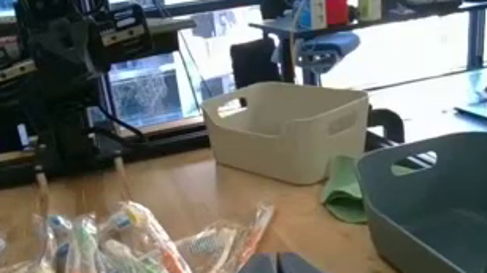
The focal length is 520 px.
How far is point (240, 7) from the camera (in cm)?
363.0
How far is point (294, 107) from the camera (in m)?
0.729
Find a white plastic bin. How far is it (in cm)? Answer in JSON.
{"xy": [297, 126], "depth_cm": 56.4}
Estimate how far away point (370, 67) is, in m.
4.145
